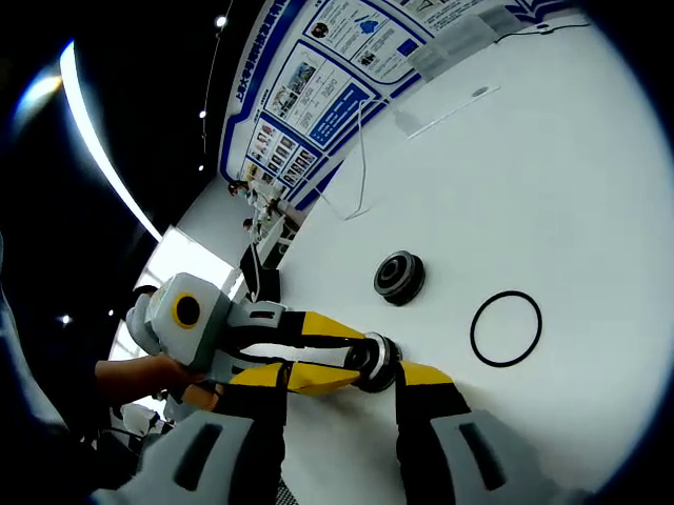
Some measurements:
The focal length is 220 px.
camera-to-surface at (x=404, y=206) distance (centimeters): 26.0
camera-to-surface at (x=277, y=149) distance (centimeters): 284.0
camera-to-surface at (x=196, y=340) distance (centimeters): 13.8
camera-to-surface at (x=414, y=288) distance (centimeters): 16.1
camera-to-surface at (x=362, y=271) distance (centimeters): 25.5
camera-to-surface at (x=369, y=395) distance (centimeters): 13.8
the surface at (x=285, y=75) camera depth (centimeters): 173.4
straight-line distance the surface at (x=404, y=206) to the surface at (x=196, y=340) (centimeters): 25.9
